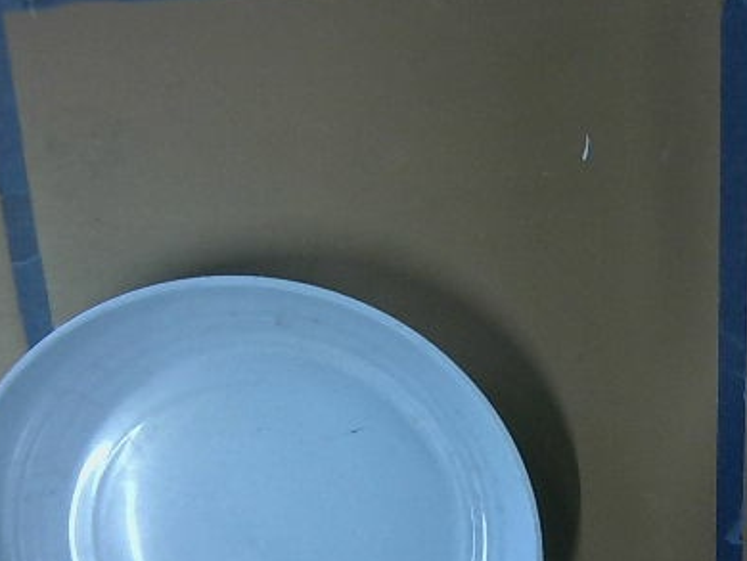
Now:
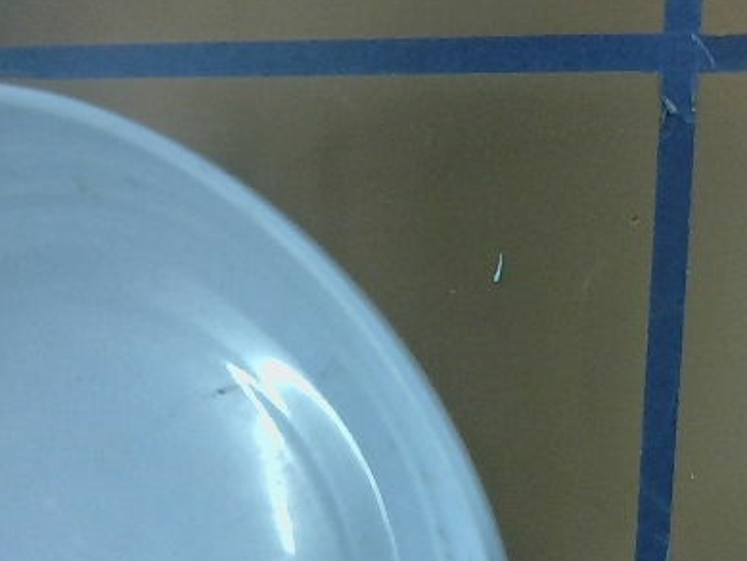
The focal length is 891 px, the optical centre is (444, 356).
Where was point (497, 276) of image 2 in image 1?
[585, 156]
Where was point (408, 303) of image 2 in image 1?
[506, 188]
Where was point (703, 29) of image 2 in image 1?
out of view
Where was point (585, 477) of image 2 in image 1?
[672, 328]
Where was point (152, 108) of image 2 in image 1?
[246, 23]
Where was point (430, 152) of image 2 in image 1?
[518, 46]
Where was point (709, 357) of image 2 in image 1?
out of view
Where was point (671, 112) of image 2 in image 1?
out of view
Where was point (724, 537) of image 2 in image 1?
out of view
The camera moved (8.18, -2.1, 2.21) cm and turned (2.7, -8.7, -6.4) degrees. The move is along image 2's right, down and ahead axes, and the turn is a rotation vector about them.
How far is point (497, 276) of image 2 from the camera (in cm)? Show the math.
In image 1: (585, 156)
Lens distortion: small
With the camera's turn undone = (585, 156) rotated by (-2.7, 8.7, 6.4) degrees = (746, 218)
Disparity in x = 746 - 497 = 249 px
Pixels from centre = 746 - 444 = 302 px
Depth = (focal length × move right - pixels from centre × move ahead) / disparity = (891 × 8.18 - 302 × 2.21) / 249 = (7288.38 - 667.42) / 249 = 6620.96 / 249 = 26.6 cm
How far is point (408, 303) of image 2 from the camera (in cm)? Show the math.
In image 1: (506, 188)
Lens distortion: small
With the camera's turn undone = (506, 188) rotated by (-2.7, 8.7, 6.4) degrees = (660, 243)
Disparity in x = 660 - 408 = 252 px
Pixels from centre = 660 - 444 = 216 px
Depth = (focal length × move right - pixels from centre × move ahead) / disparity = (891 × 8.18 - 216 × 2.21) / 252 = (7288.38 - 477.36) / 252 = 6811.02 / 252 = 27.0 cm
